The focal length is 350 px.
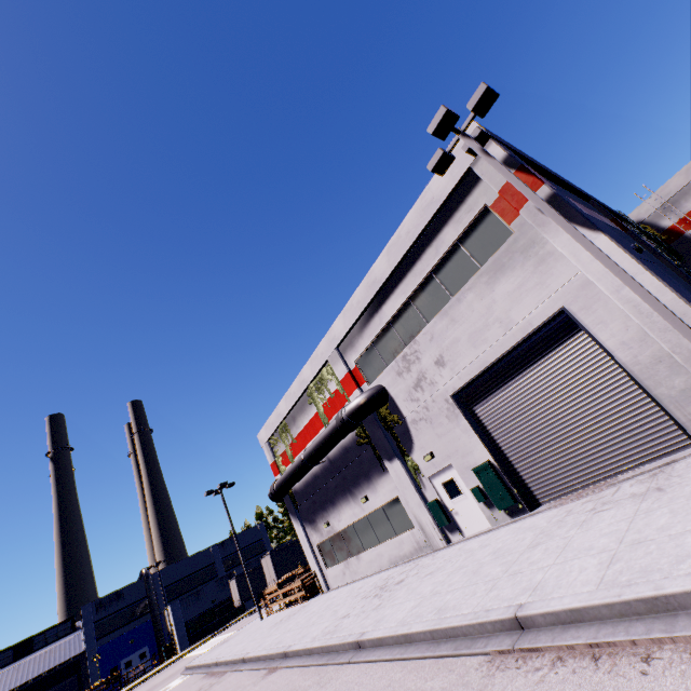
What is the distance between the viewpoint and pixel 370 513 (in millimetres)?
17625

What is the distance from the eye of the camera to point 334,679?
7812mm

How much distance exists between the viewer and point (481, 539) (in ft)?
37.0

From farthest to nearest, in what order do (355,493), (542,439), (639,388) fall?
1. (355,493)
2. (542,439)
3. (639,388)

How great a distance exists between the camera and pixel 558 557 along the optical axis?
6531mm

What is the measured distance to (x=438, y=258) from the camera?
1309cm

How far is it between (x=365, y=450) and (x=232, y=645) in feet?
50.0

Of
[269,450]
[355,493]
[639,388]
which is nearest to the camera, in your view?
[639,388]

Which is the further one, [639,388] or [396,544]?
[396,544]

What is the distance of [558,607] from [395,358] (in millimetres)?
10818

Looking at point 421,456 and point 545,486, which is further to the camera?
point 421,456

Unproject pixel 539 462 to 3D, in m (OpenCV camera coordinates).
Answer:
(6.36, 3.84, 11.34)

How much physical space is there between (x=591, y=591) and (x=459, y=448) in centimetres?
848

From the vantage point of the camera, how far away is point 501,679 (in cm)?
462

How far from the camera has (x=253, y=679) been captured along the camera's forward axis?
11.7 meters

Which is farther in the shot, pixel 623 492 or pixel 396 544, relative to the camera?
pixel 396 544

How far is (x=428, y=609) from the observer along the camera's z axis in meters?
7.81

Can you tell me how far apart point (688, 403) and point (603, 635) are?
6887 mm

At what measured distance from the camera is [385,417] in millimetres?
15883

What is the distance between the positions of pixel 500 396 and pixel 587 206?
10867 millimetres

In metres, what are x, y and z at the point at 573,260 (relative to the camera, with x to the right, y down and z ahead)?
(6.37, -2.36, 9.63)

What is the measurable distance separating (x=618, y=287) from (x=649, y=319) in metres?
1.04

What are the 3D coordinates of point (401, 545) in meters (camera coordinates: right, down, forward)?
(2.58, 9.30, 16.05)
